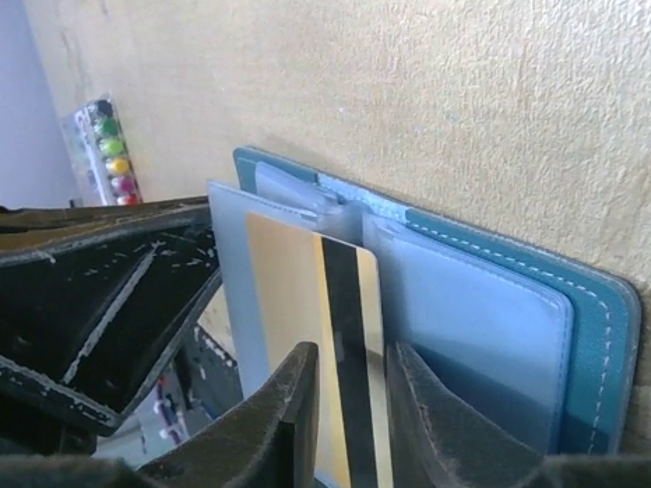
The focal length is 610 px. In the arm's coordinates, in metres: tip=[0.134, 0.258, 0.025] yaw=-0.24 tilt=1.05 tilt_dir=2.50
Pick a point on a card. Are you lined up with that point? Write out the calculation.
Card: at (316, 281)
Where the gripper would land if lowered vertically: (364, 348)
Gap right in the picture ≈ -0.017 m
Gap up in the picture ≈ 0.011 m
Picture right, in the arm's axes = (cos(yaw), sin(yaw)) = (cos(-0.24), sin(-0.24)) = (0.971, -0.238)
Picture up, in the arm's axes = (-sin(yaw), cos(yaw)) = (0.238, 0.971)
Move = gap right × picture right + gap up × picture up = -0.017 × (0.971, -0.238) + 0.011 × (0.238, 0.971) = (-0.014, 0.015) m
Target = tip + move = (0.134, 0.258) + (-0.014, 0.015) = (0.120, 0.273) m
Distance to move = √((-0.014)² + 0.015²) = 0.021 m
Lined up (within 0.02 m)? 0.021 ≥ 0.02, so no
